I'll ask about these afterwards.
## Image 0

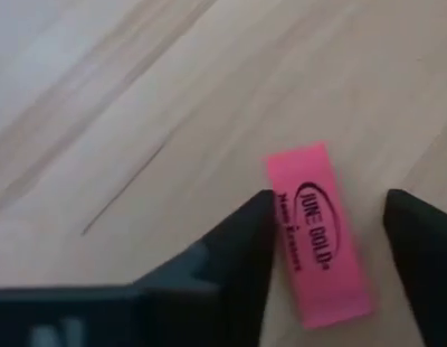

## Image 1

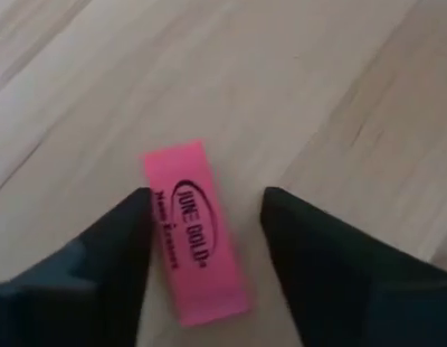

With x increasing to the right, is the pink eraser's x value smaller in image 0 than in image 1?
No

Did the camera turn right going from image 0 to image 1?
Yes

